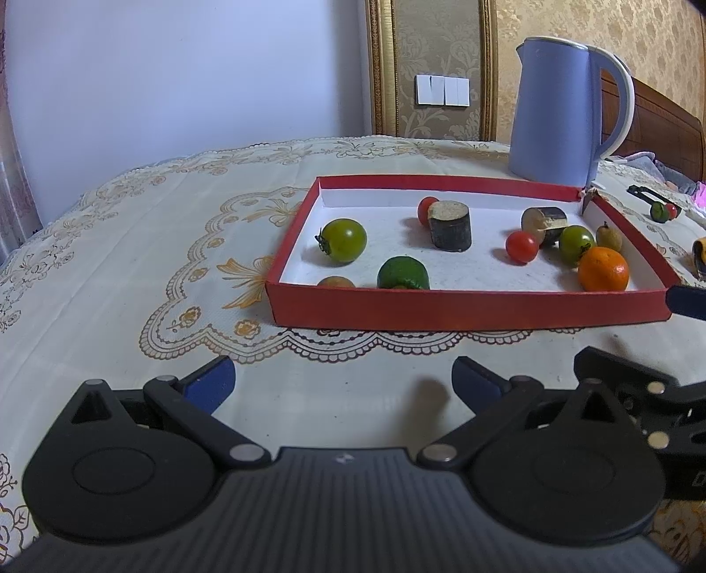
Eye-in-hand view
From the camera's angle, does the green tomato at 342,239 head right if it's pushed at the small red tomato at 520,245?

yes

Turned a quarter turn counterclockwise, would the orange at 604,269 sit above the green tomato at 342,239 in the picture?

yes

